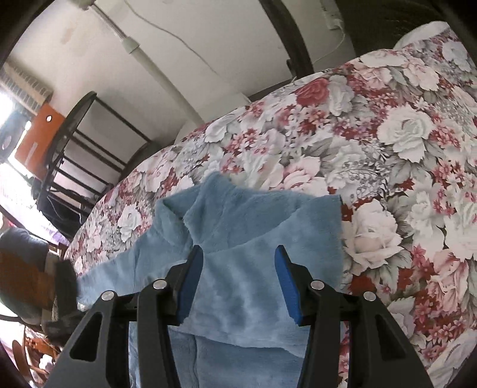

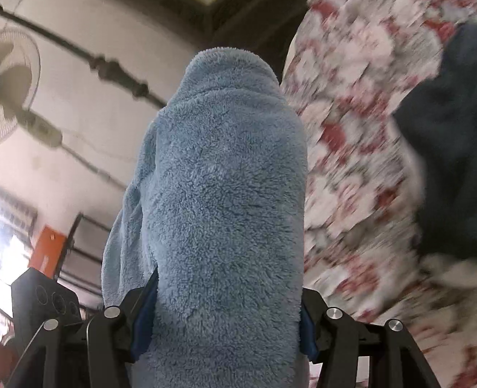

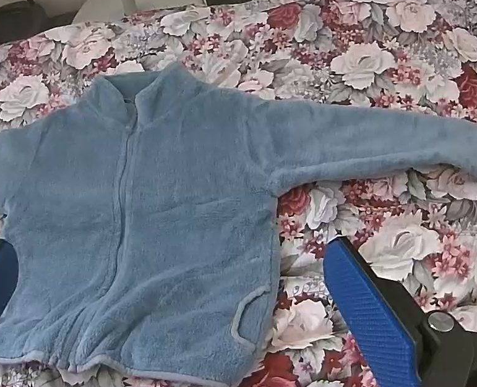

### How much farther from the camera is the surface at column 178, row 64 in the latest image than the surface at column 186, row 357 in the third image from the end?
34.1 centimetres

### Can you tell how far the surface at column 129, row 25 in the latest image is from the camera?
63.3 centimetres

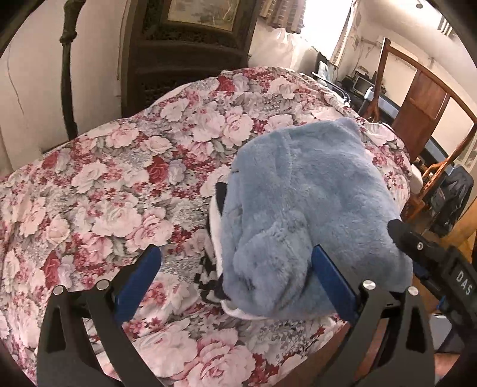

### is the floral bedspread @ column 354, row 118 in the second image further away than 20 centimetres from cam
yes

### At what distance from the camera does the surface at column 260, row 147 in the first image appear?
25.0 centimetres

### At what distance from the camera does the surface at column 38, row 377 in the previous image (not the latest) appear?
30.3 centimetres

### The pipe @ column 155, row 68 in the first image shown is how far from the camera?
37.1 centimetres

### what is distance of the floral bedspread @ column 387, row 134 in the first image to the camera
16.3 centimetres

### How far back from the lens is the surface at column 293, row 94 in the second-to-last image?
53.6 centimetres

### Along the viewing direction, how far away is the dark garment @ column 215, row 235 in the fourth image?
25.1 centimetres

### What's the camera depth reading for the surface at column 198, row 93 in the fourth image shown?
44.2 centimetres

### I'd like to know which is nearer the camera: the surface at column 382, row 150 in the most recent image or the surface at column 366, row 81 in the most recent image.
the surface at column 382, row 150 in the most recent image

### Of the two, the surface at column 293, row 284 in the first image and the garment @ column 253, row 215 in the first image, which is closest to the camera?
the surface at column 293, row 284 in the first image

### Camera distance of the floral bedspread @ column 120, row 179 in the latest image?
34.2 centimetres

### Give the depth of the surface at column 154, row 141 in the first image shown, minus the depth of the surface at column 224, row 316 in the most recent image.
55.0 centimetres

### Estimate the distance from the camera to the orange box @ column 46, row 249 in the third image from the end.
63.0 centimetres

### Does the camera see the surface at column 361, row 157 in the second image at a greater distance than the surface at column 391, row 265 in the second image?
yes

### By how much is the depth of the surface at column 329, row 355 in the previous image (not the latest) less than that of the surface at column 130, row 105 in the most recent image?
27.3 centimetres

